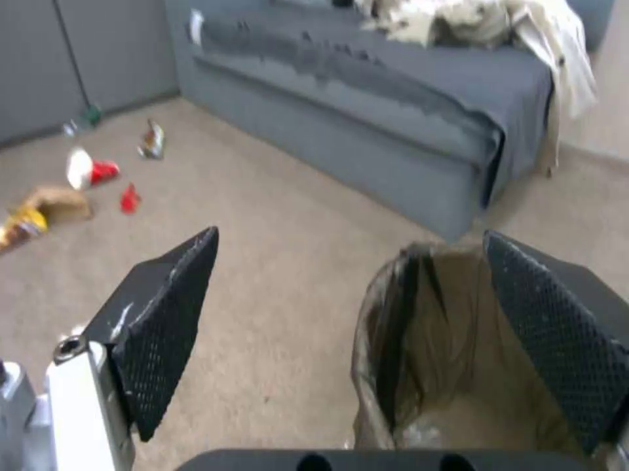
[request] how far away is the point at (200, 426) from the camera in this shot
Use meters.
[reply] 0.495 m.
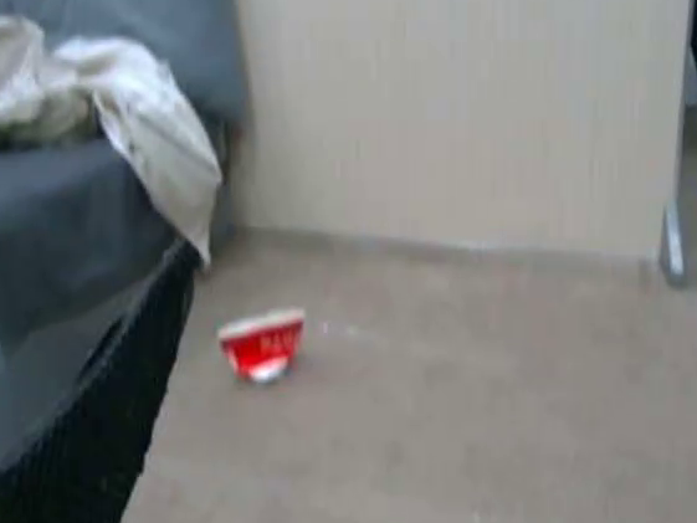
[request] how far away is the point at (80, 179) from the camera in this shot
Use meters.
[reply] 1.241 m.
